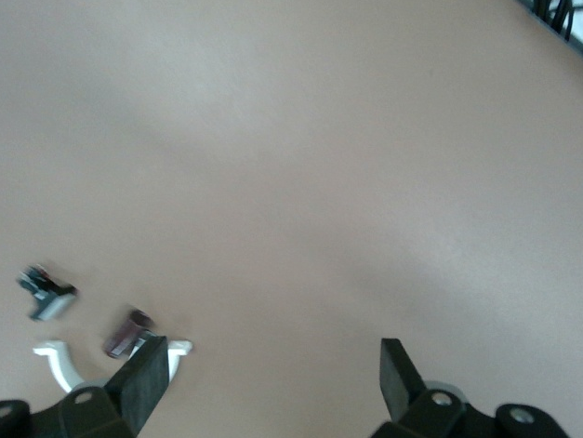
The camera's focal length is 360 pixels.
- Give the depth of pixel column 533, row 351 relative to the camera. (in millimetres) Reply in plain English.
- The camera depth at pixel column 533, row 351 is 469 mm.
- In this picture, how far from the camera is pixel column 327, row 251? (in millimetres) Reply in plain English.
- The depth of pixel column 327, row 251 is 459 mm.
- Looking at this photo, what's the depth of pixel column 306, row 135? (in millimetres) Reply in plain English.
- Pixel column 306, row 135 is at a depth of 439 mm.
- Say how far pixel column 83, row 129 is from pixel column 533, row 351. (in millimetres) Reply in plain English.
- distance from pixel column 83, row 129 to pixel column 533, row 351 is roughly 648 mm
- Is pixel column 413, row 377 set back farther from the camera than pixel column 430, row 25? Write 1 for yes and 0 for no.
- 0
